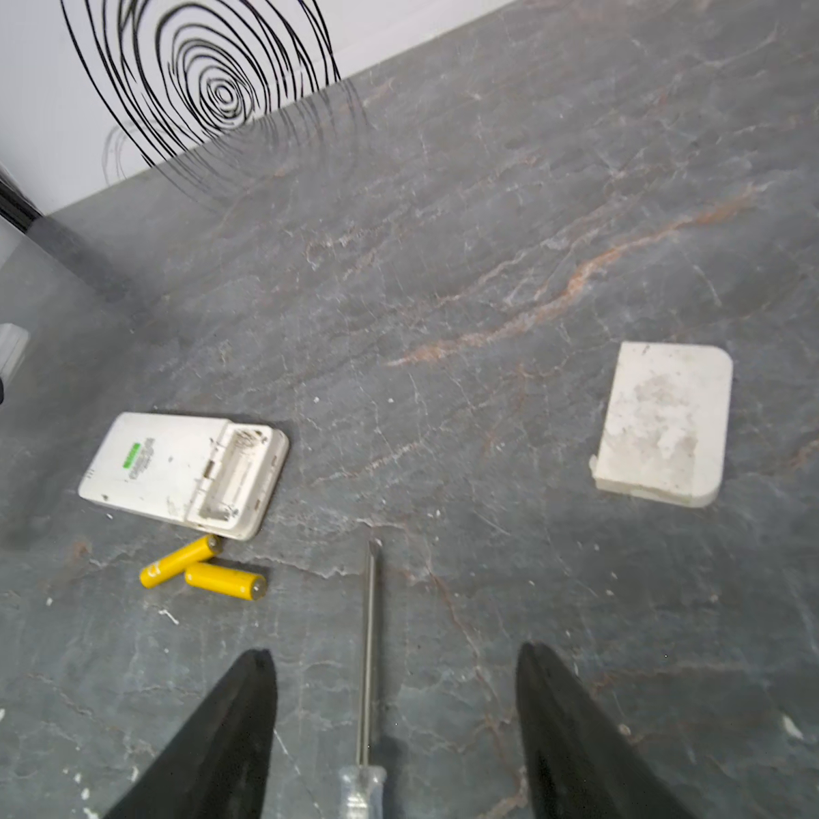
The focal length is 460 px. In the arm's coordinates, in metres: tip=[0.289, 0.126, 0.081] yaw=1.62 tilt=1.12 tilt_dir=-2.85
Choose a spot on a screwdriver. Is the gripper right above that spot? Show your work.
Screwdriver: at (360, 777)
Where the gripper would land: (489, 695)
Gap right in the image ≈ -0.048 m
Gap up in the image ≈ -0.021 m
Image right, in the arm's axes = (cos(yaw), sin(yaw)) = (cos(1.62), sin(1.62)) = (-0.049, 0.999)
Image up, in the arm's axes = (-sin(yaw), cos(yaw)) = (-0.999, -0.049)
Move = gap right · image right + gap up · image up = -0.048 · (-0.049, 0.999) + (-0.021) · (-0.999, -0.049) = (0.023, -0.047) m
Goal = tip + move = (0.289, 0.126) + (0.023, -0.047) = (0.312, 0.079) m
Length of the move = √(0.023² + (-0.047)²) = 0.052 m
Lined up (within 0.02 m)? 0.052 ≥ 0.02, so no
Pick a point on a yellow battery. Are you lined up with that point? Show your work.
Yellow battery: at (200, 550)
Where the gripper would land: (489, 695)
Gap right in the image ≈ -0.133 m
Gap up in the image ≈ 0.061 m
Image right, in the arm's axes = (cos(yaw), sin(yaw)) = (cos(1.62), sin(1.62)) = (-0.049, 0.999)
Image up, in the arm's axes = (-sin(yaw), cos(yaw)) = (-0.999, -0.049)
Move = gap right · image right + gap up · image up = -0.133 · (-0.049, 0.999) + 0.061 · (-0.999, -0.049) = (-0.054, -0.136) m
Goal = tip + move = (0.289, 0.126) + (-0.054, -0.136) = (0.235, -0.010) m
Length of the move = √((-0.054)² + (-0.136)²) = 0.146 m
Lined up (within 0.02 m)? 0.146 ≥ 0.02, so no
